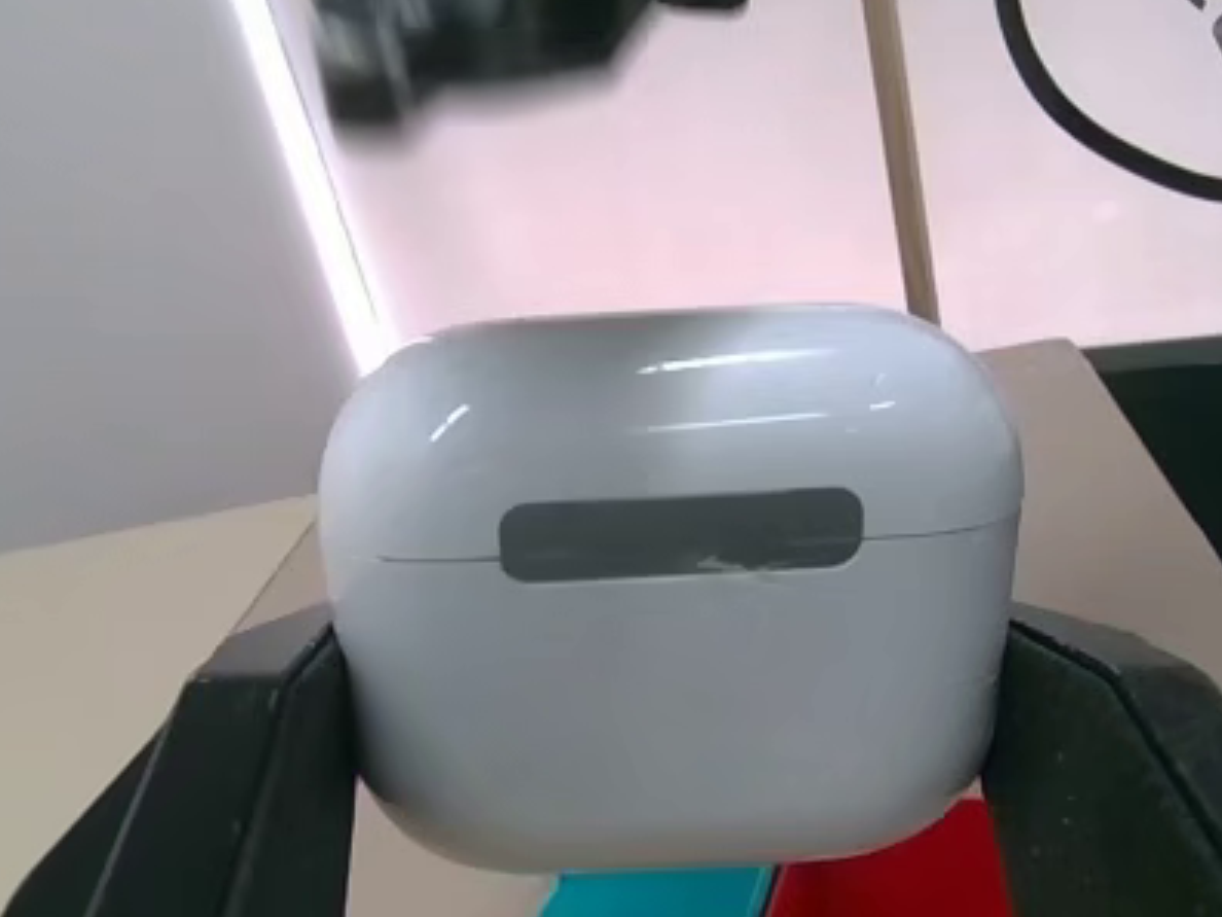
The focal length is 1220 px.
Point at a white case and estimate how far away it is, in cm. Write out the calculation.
Pixel: (668, 569)
Edges: (334, 602), (1009, 574)
Apparent size = √((1009 − 334)² + (602 − 574)²) = 676 px
Real size ≈ 4.9 cm
Distance = focal length × real size ÷ apparent size = 1220 × 4.9 ÷ 676 = 8.8 cm
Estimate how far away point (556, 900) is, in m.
0.320
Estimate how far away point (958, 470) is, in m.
0.083
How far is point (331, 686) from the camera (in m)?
0.090
